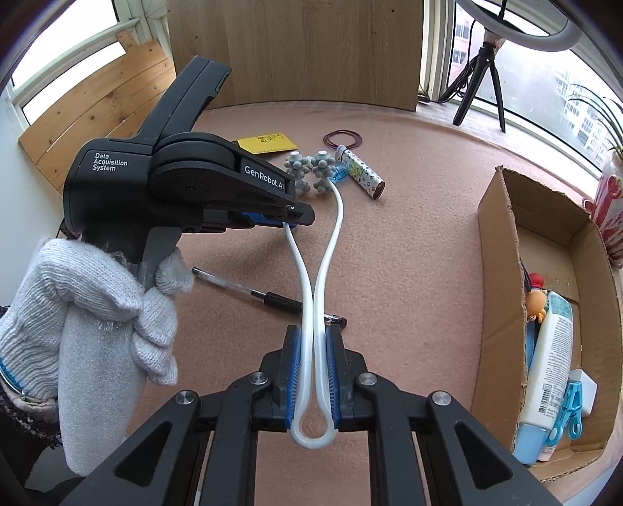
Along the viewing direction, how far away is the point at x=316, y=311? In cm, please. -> The range from the camera to the point at x=316, y=311 is 12.6cm.
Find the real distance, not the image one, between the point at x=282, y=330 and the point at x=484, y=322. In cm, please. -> The straight-line distance between the point at x=282, y=330 and the point at x=484, y=322 is 16.5cm.
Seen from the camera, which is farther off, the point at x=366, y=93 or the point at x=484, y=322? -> Depth comparison of the point at x=366, y=93 and the point at x=484, y=322: the farther is the point at x=366, y=93.
